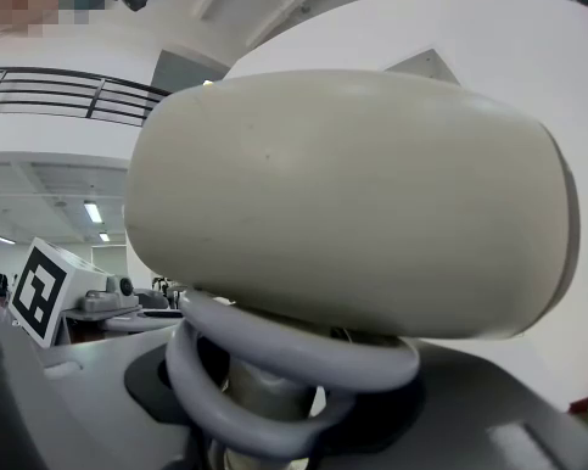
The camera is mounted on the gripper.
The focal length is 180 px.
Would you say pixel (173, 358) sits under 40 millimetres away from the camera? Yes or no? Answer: no
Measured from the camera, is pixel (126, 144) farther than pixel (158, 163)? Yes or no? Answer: yes
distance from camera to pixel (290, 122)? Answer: 49 millimetres
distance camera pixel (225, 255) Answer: 61 millimetres
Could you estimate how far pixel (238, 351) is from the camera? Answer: 55 millimetres
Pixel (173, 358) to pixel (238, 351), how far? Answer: 28 millimetres
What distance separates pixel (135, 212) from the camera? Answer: 65 millimetres
